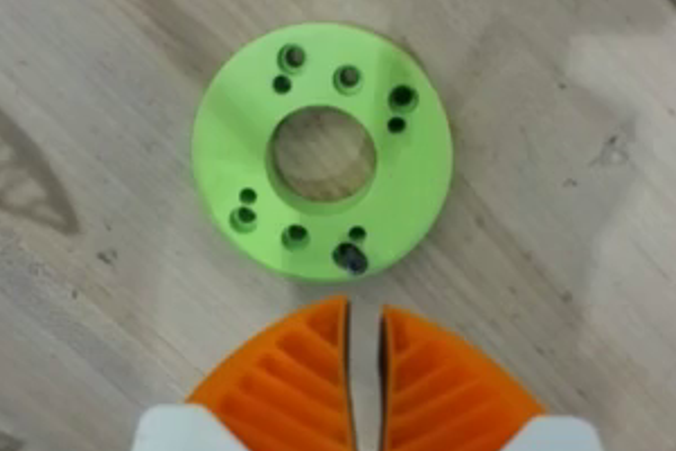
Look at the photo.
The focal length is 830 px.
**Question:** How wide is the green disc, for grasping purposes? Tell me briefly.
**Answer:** Just about 8.7 cm.

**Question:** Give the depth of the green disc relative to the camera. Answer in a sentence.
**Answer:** I'd say 26.6 cm.

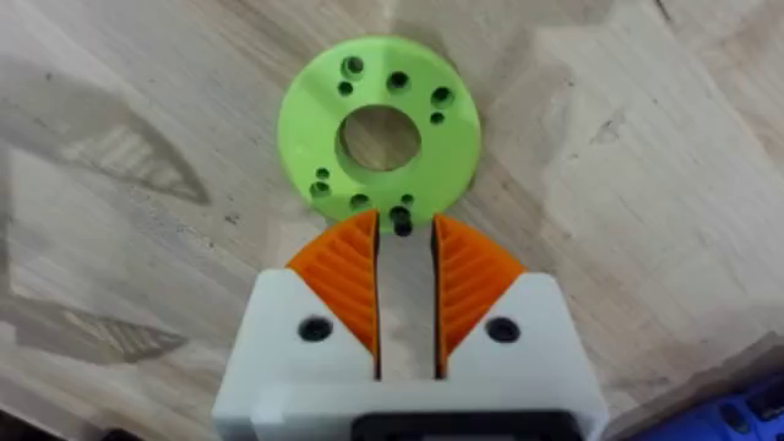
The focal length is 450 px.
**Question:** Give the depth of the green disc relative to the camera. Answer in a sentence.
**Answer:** I'd say 17.8 cm.

